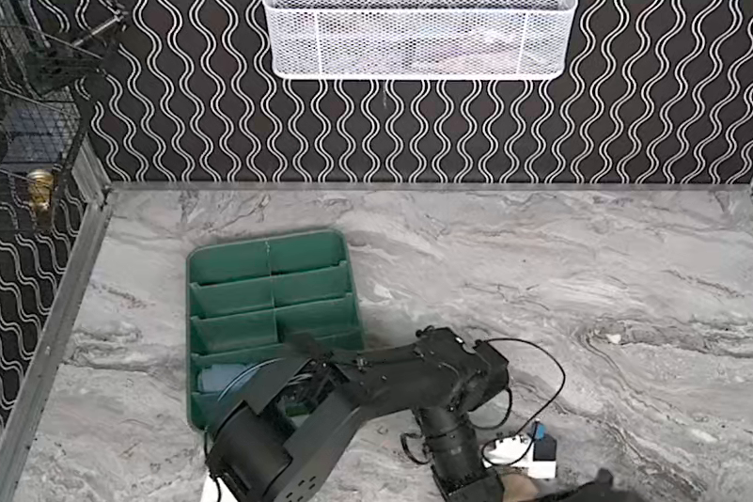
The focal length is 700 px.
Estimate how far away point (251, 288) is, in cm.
102.0
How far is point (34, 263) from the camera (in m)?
1.08
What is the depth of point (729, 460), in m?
0.92
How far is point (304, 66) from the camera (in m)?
0.91
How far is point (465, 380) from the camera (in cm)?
73.3
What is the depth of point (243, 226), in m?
1.18
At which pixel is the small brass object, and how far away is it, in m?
(39, 181), 0.831 m
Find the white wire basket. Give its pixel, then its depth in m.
(321, 27), 0.874 m
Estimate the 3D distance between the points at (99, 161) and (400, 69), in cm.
60.9
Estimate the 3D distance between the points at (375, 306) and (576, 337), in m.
0.30
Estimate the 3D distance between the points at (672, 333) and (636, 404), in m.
0.14
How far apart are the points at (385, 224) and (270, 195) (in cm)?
21.3
